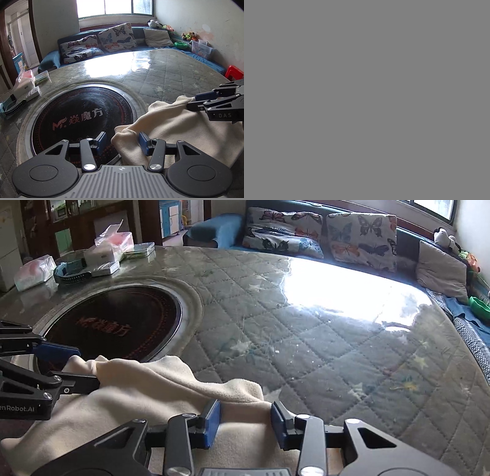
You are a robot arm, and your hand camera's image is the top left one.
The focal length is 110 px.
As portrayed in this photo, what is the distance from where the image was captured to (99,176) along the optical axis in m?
0.05

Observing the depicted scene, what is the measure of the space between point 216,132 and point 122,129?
0.17m

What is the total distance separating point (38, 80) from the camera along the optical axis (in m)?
0.35

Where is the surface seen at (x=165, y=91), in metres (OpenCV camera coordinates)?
(0.108, -0.039, 0.277)

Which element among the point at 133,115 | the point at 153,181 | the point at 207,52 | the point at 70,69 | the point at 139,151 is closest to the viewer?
the point at 153,181

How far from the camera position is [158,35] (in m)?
1.86

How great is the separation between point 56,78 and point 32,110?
0.17 m

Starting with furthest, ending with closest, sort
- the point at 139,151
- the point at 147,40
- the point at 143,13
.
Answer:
1. the point at 143,13
2. the point at 147,40
3. the point at 139,151

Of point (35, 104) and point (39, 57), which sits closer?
point (35, 104)

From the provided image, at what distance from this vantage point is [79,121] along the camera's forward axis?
22.0 cm

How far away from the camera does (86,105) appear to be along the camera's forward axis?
0.25 m

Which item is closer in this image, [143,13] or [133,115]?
[133,115]

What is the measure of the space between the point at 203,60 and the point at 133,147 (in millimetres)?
1948

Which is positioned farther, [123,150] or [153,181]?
[123,150]

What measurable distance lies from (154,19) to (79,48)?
2.33 m

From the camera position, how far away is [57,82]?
0.34 m

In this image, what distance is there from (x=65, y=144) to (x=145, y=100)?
20.5cm

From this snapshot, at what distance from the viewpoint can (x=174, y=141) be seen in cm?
15.7

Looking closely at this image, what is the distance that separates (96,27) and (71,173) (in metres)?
2.47

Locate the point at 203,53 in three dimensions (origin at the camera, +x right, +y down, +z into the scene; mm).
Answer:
(1395, -931, 1436)

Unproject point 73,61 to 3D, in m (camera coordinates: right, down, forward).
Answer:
(-0.691, -0.640, 1.372)

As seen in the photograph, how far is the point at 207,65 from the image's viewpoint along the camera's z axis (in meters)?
1.26

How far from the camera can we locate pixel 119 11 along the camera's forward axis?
206.6 centimetres
